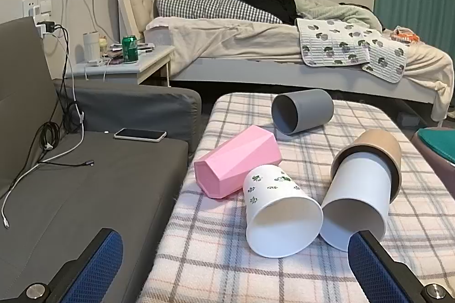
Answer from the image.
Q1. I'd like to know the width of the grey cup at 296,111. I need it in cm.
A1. Roughly 6.6 cm.

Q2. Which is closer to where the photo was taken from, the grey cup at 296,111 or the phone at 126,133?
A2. The grey cup is closer.

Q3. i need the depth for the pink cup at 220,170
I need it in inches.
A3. I'd estimate 12.1 in.

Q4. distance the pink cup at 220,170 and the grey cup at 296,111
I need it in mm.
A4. Just about 239 mm.

